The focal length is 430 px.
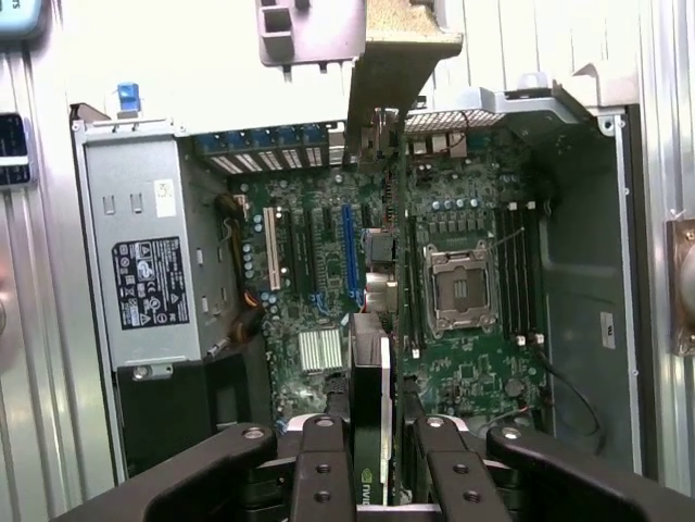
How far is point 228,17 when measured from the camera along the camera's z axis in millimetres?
463

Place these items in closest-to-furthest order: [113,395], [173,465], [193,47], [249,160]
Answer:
[173,465] → [113,395] → [249,160] → [193,47]

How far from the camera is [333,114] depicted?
1.005 ft

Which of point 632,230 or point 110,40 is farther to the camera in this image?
point 110,40

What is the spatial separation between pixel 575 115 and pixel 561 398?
0.288m

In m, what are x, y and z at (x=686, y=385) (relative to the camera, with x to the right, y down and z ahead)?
(0.408, 0.143, 0.507)

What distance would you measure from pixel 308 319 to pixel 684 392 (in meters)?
0.458

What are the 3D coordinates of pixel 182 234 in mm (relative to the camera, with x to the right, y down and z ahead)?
(-118, -23, 309)

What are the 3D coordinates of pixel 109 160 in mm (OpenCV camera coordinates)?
(-170, -76, 304)

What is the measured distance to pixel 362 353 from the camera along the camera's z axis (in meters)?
0.129

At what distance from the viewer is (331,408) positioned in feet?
0.403

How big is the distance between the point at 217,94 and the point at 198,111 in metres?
0.180

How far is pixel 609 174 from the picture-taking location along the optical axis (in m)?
0.326

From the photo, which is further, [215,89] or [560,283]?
[215,89]

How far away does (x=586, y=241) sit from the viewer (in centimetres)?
37.7

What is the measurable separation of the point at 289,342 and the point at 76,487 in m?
0.288

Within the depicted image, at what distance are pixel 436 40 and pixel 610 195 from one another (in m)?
0.295

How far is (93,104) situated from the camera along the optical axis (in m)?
0.460

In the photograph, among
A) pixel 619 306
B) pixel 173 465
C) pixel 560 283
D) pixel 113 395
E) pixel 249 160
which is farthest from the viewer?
pixel 560 283

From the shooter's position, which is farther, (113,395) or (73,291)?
(73,291)

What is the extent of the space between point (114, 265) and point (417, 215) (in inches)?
11.44

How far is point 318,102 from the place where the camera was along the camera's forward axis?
306 mm

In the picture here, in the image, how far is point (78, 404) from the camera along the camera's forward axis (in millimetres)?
466
